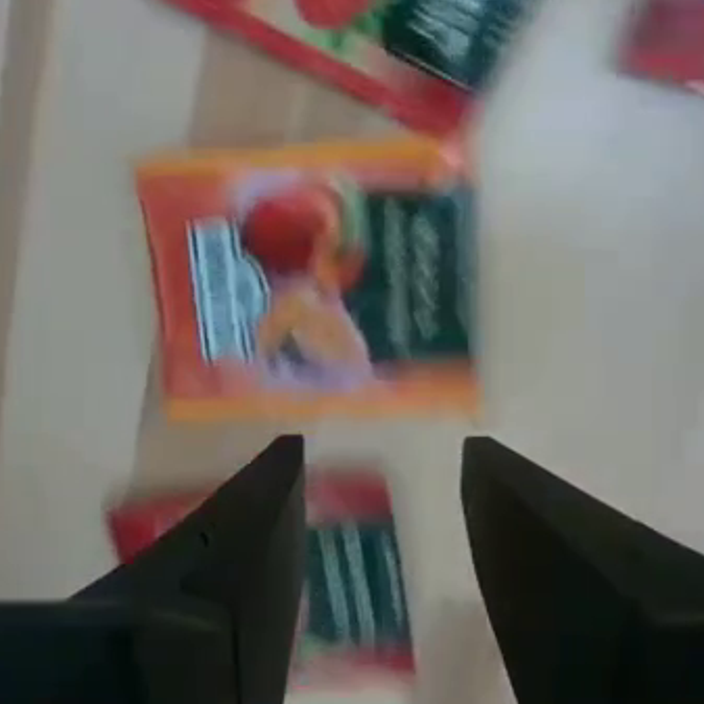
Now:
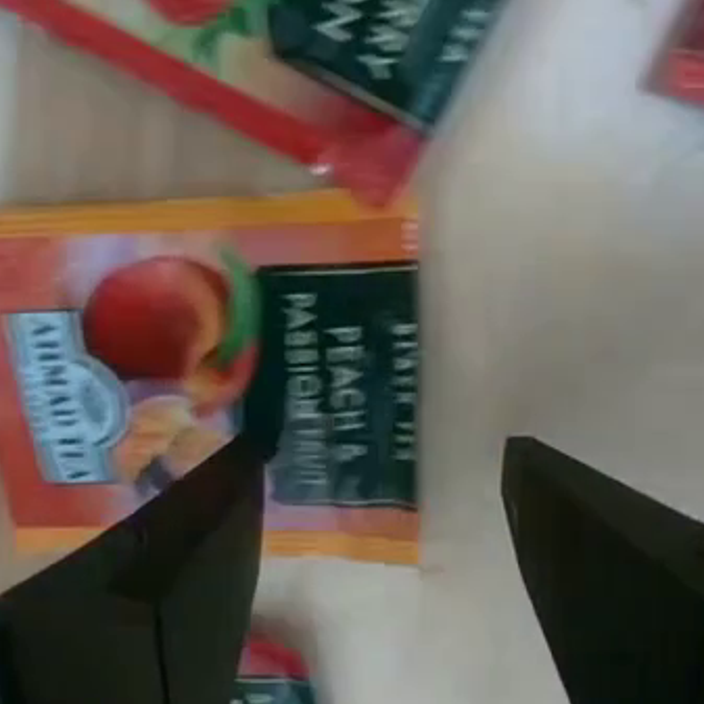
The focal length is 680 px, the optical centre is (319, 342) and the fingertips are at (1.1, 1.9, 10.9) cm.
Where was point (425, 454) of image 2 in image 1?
[477, 328]
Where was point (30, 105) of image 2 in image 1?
[209, 82]
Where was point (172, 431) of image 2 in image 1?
[301, 313]
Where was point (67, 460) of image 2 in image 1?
[219, 337]
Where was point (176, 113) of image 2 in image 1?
[311, 86]
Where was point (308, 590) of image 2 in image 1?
[390, 445]
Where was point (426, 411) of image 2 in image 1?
[477, 295]
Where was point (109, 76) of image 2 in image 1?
[268, 61]
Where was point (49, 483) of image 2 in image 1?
[202, 358]
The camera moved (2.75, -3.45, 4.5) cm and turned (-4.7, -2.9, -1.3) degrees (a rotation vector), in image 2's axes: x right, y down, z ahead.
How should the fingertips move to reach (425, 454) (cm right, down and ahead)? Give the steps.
Same point in image 1: (477, 328)
Lens distortion: small
With the camera's turn undone = (477, 328) rotated by (4.7, 2.9, 1.3) degrees = (516, 275)
Disparity in y = 275 - 454 = -179 px
Pixels from centre = 275 - 342 = -67 px
Depth = (focal length * move down - pixels from centre * move ahead) / disparity = (680 * (-3.45) - (-67) * 4.5) / (-179) = (-2346 - (-301.5)) / (-179) = -2044.5 / (-179) = 11.4 cm
Right of the camera = (x - centre x) * depth / focal length = (425 - 319) * 11.4 / 680 = 1.8 cm
Down from the camera = (y - centre y) * depth / focal length = (454 - 342) * 11.4 / 680 = 1.9 cm
Offset = (right, down, depth) - fingertips = (1.8, 1.9, 11.4) - (1.1, 1.9, 10.9) = (0.7, 0.0, 0.5) cm
Between the fingers? maybe
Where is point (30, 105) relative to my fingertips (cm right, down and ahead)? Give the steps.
Same point in image 1: (209, 82)
Lens distortion: small
With the camera's turn undone = (209, 82) rotated by (4.7, 2.9, 1.3) degrees = (248, 16)
Disparity in x = 248 - 30 = 218 px
Pixels from centre = 248 - 319 = -71 px
Depth = (focal length * move right - pixels from centre * move ahead) / disparity = (680 * 2.75 - (-71) * 4.5) / 218 = (1870 - (-319.5)) / 218 = 2189.5 / 218 = 10.0 cm
Right of the camera = (x - centre x) * depth / focal length = (30 - 319) * 10.0 / 680 = -4.2 cm
Down from the camera = (y - centre y) * depth / focal length = (105 - 342) * 10.0 / 680 = -3.5 cm
Offset = (right, down, depth) - fingertips = (-4.2, -3.5, 10.0) - (1.1, 1.9, 10.9) = (-5.3, -5.4, -0.9) cm
Between the fingers? no
